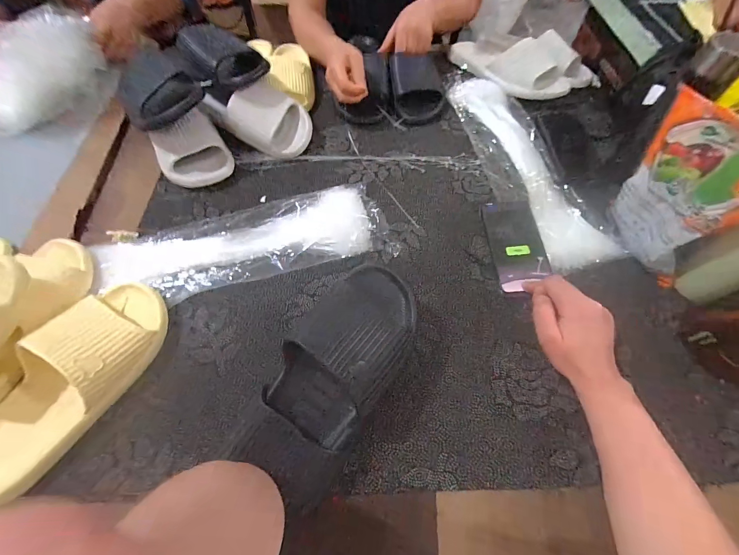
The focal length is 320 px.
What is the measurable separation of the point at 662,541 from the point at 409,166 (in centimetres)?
55.1

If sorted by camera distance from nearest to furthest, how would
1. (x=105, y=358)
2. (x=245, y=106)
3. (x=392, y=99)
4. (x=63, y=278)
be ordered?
(x=105, y=358) → (x=63, y=278) → (x=245, y=106) → (x=392, y=99)

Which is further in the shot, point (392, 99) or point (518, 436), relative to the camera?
point (392, 99)

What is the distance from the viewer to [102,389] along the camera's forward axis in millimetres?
355

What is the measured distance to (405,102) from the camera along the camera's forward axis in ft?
2.035

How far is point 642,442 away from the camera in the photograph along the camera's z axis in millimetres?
313

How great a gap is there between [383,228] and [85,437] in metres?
0.438

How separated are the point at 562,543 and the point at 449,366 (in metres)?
0.195

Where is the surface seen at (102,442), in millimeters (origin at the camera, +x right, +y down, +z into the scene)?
(-298, 184, 359)

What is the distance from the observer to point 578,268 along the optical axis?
456mm

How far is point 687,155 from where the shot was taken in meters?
0.393

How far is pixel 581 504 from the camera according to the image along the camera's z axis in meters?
0.332

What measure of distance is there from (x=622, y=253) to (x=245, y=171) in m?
0.611

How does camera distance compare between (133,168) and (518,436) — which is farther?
(133,168)

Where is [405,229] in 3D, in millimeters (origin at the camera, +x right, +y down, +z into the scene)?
(57, -76, 504)

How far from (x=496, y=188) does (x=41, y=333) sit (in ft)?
2.088

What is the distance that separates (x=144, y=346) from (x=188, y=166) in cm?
29.8

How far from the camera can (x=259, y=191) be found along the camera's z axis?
1.797 ft

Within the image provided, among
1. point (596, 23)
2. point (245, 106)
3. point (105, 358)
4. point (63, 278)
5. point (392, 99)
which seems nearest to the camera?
point (105, 358)

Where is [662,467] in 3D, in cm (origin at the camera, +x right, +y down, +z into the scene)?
(27.7, 18.0, 30.4)

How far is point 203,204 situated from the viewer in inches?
20.48

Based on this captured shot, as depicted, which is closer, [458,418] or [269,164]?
[458,418]

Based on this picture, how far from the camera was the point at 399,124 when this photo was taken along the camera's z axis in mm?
609
